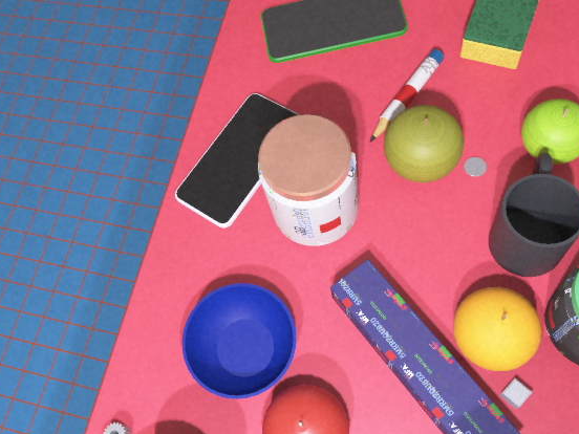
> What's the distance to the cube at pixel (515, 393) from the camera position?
About 57.3 centimetres
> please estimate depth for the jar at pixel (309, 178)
About 56.3 centimetres
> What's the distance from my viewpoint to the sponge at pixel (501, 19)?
About 69.8 centimetres
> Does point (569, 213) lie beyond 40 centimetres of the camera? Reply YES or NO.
YES
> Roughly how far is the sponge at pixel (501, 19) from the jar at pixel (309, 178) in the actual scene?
About 29.7 centimetres
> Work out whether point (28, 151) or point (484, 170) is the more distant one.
Point (28, 151)
